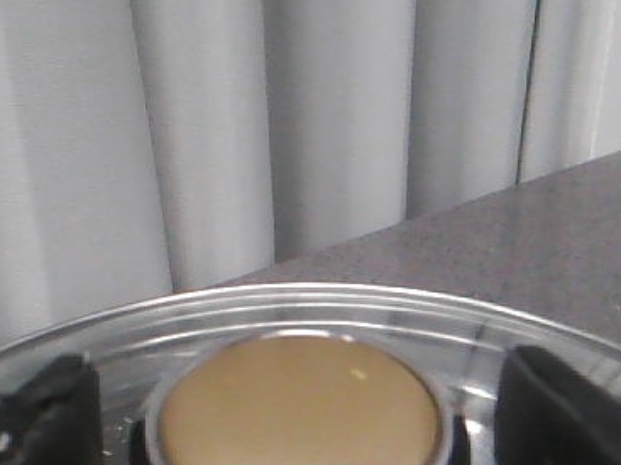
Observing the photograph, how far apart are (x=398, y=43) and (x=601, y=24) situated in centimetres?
19.9

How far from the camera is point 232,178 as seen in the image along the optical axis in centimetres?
50.6

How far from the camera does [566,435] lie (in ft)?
0.30

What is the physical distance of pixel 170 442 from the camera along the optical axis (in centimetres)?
9.7

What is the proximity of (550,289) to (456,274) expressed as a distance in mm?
57

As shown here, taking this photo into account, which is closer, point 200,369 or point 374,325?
point 200,369

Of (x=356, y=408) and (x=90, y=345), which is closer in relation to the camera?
(x=356, y=408)

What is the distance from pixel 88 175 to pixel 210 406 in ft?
1.18

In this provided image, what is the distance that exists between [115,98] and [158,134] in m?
0.04

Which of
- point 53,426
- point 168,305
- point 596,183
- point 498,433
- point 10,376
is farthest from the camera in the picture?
point 596,183

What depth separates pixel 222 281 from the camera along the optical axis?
21.15 inches

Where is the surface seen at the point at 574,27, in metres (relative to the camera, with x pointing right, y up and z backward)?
(0.201, 0.156, -0.641)

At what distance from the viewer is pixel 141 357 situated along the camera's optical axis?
0.769 feet

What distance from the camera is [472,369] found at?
233mm

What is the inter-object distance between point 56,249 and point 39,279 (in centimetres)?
2.1

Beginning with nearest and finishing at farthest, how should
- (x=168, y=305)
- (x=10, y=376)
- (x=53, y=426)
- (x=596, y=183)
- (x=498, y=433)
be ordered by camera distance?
(x=53, y=426), (x=498, y=433), (x=10, y=376), (x=168, y=305), (x=596, y=183)

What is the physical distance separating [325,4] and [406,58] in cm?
6.9

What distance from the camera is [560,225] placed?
1.936 feet

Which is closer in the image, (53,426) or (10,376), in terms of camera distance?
(53,426)

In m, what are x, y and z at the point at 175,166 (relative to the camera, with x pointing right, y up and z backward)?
(-0.079, 0.039, -0.486)

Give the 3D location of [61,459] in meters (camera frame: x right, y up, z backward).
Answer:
(-0.029, -0.026, -0.098)

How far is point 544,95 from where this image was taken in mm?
651

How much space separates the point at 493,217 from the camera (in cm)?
60.0
